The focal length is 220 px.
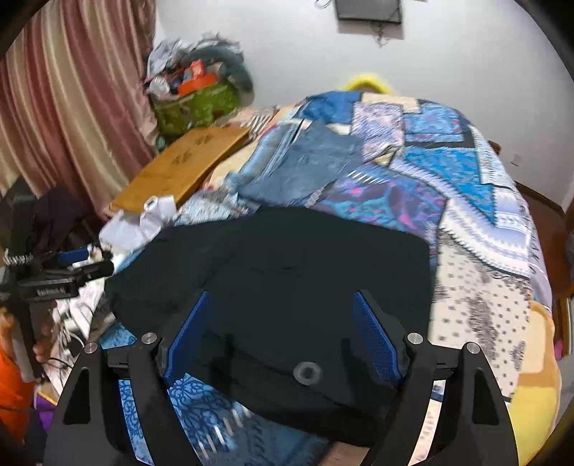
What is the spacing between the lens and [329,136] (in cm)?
56.0

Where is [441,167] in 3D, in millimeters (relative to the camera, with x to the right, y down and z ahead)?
(327, -142, 346)

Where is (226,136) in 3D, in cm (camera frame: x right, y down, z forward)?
(-20.3, -38.4, 75.9)

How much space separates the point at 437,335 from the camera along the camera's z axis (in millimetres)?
159

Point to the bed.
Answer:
[477,229]

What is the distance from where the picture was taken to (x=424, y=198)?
1.005ft

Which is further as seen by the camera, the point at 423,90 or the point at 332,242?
the point at 423,90

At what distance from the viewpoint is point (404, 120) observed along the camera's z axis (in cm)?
54.6

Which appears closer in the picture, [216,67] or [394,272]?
[394,272]

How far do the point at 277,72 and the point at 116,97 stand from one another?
3.977 feet

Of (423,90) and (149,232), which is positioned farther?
(423,90)

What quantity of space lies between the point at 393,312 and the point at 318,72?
5.185 feet

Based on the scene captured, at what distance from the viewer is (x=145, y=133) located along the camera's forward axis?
4.488 ft

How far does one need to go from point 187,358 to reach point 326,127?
0.645 metres

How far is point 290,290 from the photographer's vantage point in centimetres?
19.7

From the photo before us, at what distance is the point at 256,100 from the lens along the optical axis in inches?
60.41

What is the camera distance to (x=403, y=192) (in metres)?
0.311

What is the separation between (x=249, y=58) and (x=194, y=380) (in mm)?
1840
